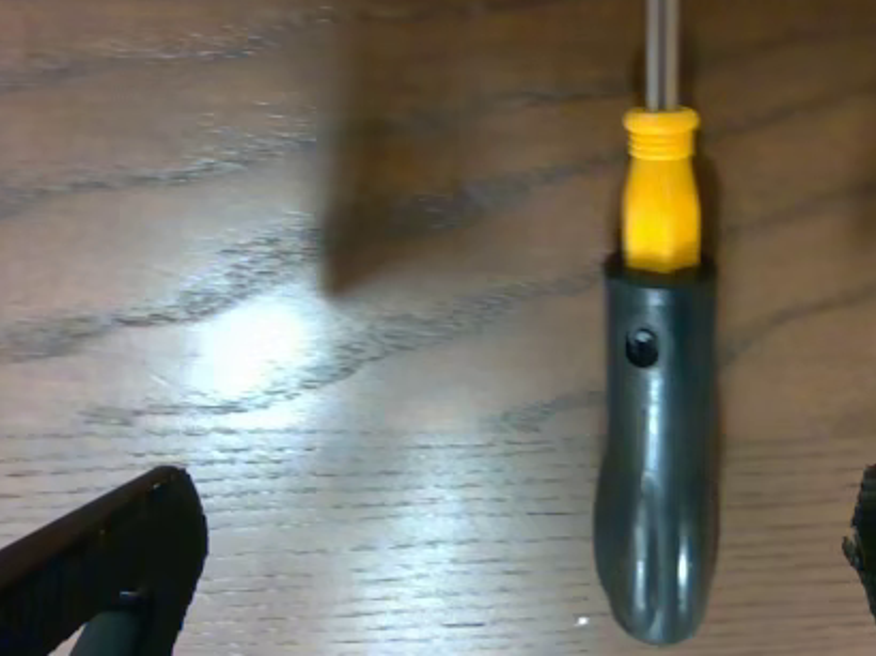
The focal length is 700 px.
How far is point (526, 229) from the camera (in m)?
0.117
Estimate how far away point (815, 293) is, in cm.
12.1
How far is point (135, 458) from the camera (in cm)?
13.6
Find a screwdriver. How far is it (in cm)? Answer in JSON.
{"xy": [657, 481], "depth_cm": 11.4}
